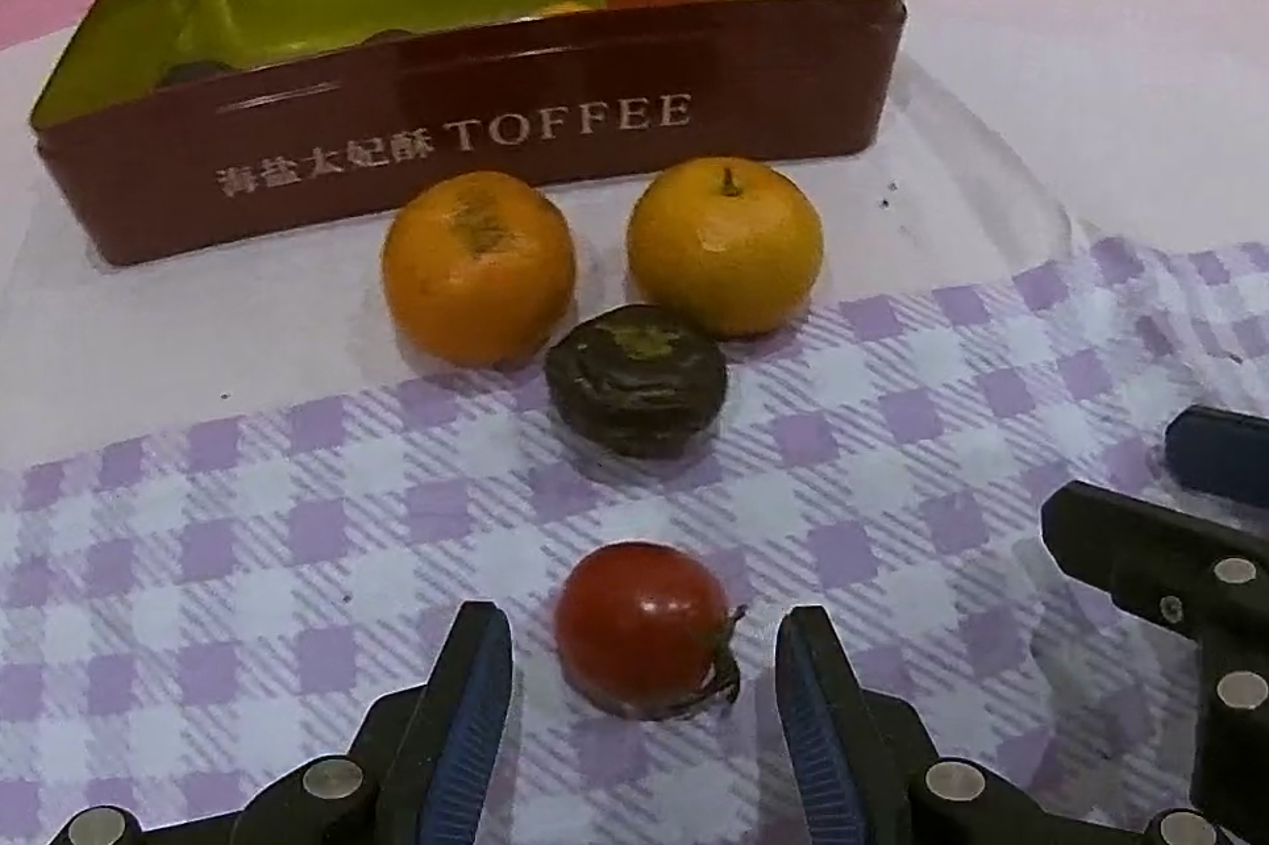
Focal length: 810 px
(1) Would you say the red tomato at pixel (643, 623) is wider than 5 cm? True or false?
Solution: False.
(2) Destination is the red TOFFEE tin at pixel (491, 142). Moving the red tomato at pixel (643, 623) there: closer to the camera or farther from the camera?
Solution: farther
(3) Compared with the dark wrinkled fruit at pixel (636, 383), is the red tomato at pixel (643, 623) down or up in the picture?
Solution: down
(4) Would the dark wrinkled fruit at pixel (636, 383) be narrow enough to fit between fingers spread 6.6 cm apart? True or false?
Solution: True.
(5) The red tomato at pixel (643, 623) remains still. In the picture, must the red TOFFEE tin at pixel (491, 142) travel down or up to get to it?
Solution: down
